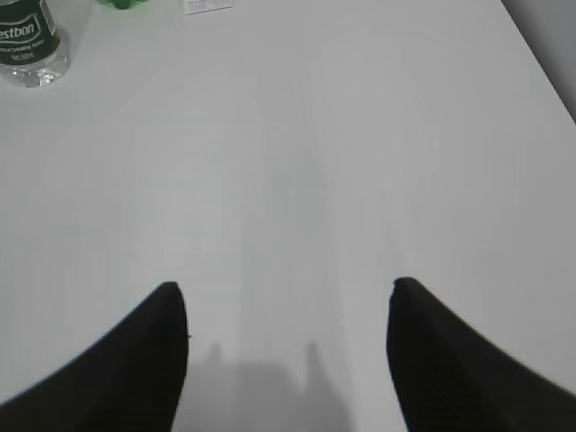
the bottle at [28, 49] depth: 0.367 meters
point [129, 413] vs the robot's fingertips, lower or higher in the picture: lower
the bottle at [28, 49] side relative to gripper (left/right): left
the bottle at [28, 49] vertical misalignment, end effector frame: up 0.037 meters
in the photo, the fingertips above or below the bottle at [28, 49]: below
